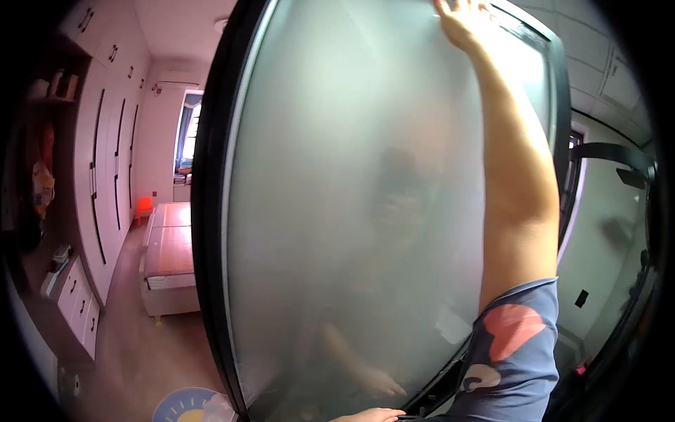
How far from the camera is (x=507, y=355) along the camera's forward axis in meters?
0.10

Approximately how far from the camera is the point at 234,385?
23.75 inches

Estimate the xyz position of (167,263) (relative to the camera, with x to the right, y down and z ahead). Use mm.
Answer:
(-1386, 393, 1393)

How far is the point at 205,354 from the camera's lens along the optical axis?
1070mm

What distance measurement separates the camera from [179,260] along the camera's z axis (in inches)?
57.65

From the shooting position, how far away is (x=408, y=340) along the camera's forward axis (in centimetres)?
51.6

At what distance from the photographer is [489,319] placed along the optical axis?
13.0 centimetres

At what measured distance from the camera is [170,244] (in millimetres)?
1616

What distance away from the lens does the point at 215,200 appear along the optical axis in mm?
376

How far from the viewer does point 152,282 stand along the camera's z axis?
4.047ft

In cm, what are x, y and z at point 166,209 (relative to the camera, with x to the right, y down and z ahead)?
(-227.5, -9.9, 230.6)
